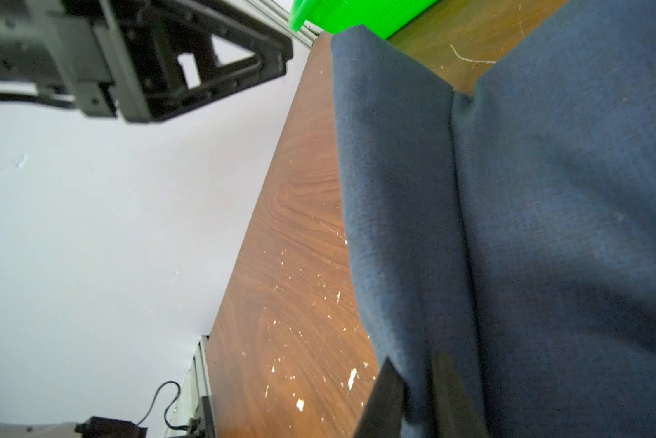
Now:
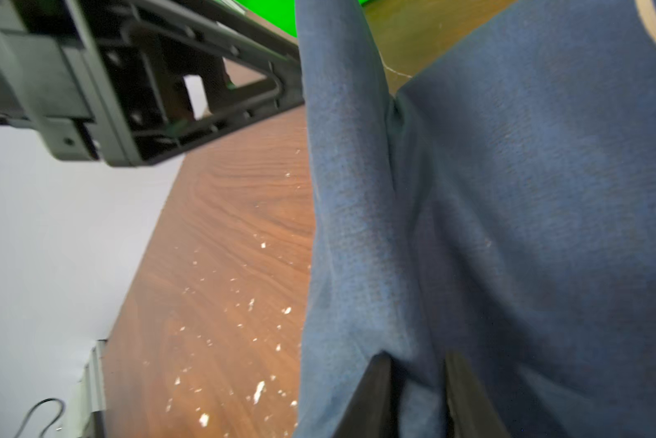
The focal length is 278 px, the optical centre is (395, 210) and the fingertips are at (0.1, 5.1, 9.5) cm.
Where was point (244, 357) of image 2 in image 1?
[334, 346]
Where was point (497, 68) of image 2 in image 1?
[604, 31]
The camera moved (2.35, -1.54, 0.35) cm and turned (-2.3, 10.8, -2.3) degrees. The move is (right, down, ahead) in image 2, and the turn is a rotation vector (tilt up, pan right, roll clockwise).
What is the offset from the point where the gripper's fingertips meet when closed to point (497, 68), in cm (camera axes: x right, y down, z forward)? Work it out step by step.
In image 1: (604, 31)
Lens distortion: small
With the camera's turn undone = (604, 31) rotated by (2.3, -10.8, 2.3) degrees = (542, 43)
Shift in x = 542 - 497 = 45 px
Pixels from centre = 542 - 395 = 147 px
Depth = (focal length × move right - pixels from centre × move ahead) / shift = (278 × 2.35 - 147 × 0.35) / 45 = (653.3 - 51.45) / 45 = 601.85 / 45 = 13.4 cm
Right of the camera ≈ 4.9 cm
Down from the camera ≈ -6.4 cm
From the fingertips = (right, down, depth) - fingertips = (4.9, -6.4, 13.4) - (0.1, 5.1, 9.5) = (4.8, -11.5, 3.9) cm
Would the fingertips close on that exact spot? no
